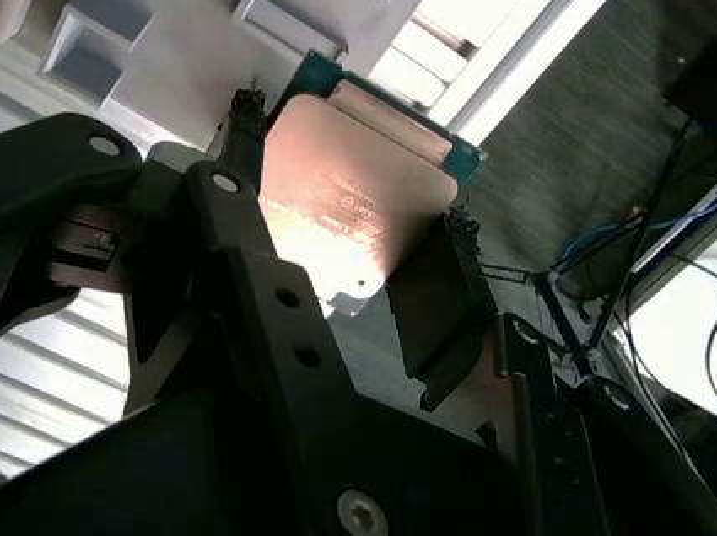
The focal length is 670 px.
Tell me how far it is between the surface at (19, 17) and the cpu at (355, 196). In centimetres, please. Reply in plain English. Looks like 12.6 cm.
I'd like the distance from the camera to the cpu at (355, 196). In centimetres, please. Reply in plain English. Looks like 14.5 cm.
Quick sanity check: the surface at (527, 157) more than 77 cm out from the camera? yes
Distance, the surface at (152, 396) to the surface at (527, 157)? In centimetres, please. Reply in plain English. Best guess: 132.3 cm.
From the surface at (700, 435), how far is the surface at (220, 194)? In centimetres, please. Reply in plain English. About 188.9 cm, straight-line.
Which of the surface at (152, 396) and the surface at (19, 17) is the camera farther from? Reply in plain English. Looks like the surface at (19, 17).
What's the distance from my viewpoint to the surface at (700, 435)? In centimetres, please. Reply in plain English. I'd say 173.4 cm.
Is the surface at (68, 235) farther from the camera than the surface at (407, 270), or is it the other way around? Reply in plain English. That would be the surface at (407, 270).
